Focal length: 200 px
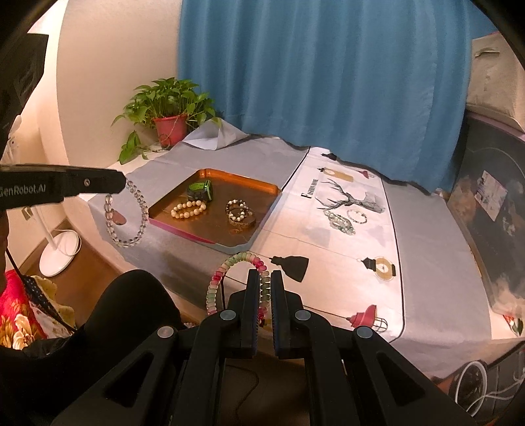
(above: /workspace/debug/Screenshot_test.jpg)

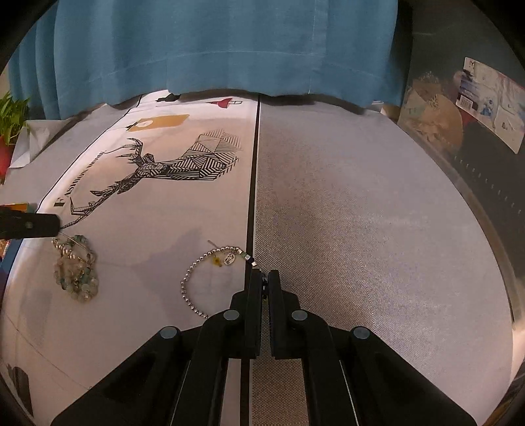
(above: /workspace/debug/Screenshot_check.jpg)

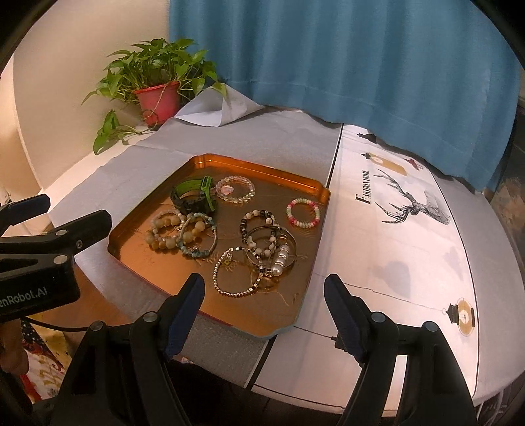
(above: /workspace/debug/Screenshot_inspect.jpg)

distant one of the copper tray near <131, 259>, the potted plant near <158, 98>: the potted plant
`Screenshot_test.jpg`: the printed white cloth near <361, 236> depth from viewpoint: 42.1cm
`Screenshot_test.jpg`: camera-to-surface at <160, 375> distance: 4.1cm
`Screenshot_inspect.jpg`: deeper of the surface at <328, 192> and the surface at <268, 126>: the surface at <268, 126>
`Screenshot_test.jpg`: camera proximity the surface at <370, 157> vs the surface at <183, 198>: the surface at <183, 198>
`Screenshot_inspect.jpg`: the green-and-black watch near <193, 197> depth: 27.3cm
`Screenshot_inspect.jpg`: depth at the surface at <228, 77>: 54.0cm
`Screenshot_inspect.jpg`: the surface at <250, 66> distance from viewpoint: 52.5cm
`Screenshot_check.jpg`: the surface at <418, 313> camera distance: 11.2cm
